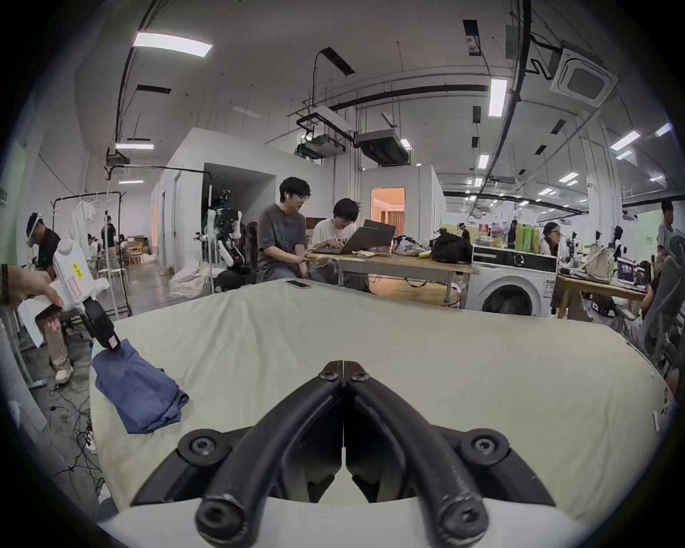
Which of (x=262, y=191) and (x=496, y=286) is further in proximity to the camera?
(x=262, y=191)

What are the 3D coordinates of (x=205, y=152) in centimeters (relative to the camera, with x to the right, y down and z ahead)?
(-262.7, -234.7, 284.8)

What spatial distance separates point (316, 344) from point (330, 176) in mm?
6347

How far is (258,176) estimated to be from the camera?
4.311 metres

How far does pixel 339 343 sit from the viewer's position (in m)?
0.523

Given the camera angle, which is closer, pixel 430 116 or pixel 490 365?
pixel 490 365

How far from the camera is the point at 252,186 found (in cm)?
483.8

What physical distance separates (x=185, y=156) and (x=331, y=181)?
4.337 metres

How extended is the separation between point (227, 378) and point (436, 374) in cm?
44.6

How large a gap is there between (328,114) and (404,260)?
390.1 centimetres

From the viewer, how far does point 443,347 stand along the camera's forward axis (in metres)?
0.494

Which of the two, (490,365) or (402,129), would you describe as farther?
(402,129)

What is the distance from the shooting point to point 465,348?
481mm

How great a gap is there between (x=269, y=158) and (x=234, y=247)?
113.12 inches

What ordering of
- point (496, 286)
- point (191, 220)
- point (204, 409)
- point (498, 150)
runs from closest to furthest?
1. point (204, 409)
2. point (496, 286)
3. point (191, 220)
4. point (498, 150)

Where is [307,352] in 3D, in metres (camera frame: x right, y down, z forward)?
(-0.085, 0.191, 0.469)

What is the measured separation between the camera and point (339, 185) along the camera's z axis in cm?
590.5

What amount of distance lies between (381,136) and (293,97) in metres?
2.864

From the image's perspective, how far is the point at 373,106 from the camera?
4723 mm

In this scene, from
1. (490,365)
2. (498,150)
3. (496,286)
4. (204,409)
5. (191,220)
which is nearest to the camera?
(204,409)

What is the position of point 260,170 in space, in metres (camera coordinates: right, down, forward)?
(-1.898, -2.400, 4.048)

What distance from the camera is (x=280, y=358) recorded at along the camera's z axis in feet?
1.416

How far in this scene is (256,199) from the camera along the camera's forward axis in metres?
4.911
